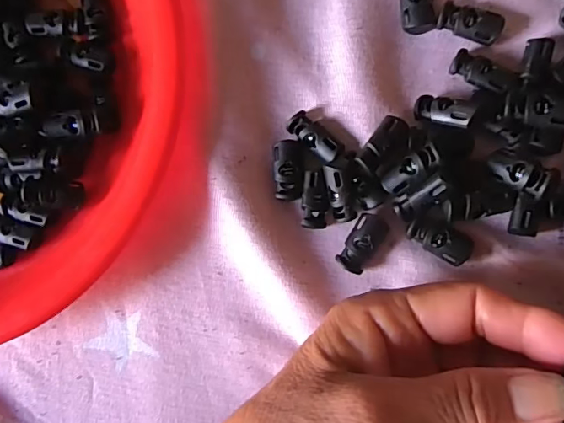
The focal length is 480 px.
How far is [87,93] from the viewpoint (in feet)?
0.780

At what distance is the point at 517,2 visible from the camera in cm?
21.7

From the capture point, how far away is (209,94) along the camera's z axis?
0.725 feet

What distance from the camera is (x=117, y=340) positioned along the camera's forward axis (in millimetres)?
234

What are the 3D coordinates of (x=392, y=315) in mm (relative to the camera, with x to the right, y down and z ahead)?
(40, 38, 177)

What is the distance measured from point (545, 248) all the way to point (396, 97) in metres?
0.092

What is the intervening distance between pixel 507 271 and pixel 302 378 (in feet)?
0.349

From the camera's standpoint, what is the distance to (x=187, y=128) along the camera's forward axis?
0.218 metres

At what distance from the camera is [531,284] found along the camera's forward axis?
8.28 inches

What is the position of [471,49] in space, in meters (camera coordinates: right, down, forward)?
(0.086, -0.074, 0.221)

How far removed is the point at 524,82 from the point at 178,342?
195 millimetres

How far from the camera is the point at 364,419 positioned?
14.6 cm

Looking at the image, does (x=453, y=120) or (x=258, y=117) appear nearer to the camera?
(x=453, y=120)

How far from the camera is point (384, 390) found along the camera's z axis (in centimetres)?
15.1

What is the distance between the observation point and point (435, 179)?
201mm

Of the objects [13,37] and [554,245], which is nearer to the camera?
[554,245]

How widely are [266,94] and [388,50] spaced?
0.196 ft

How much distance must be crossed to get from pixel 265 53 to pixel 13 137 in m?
0.125

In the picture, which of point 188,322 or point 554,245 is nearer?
point 554,245

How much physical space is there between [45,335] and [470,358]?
0.652 feet

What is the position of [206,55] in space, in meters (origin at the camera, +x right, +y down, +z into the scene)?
(-0.035, -0.073, 0.223)
